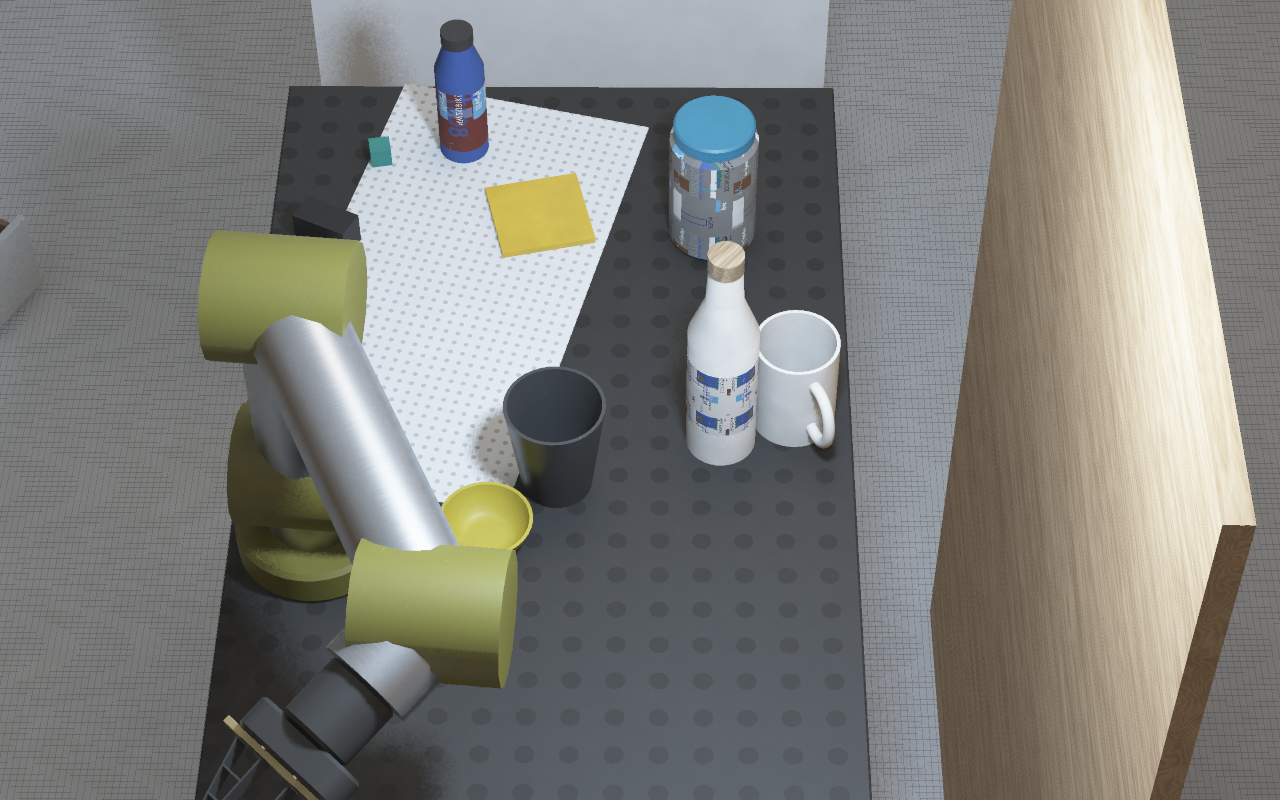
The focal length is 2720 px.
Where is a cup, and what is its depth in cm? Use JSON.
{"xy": [555, 433], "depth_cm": 231.8}
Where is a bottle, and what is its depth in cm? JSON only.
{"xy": [460, 95], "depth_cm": 249.9}
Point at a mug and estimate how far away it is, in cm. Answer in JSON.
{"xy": [797, 379], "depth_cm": 227.5}
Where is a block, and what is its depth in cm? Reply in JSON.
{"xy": [380, 151], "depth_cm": 254.8}
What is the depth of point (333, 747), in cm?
190.2
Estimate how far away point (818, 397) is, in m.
2.272
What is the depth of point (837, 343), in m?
2.292
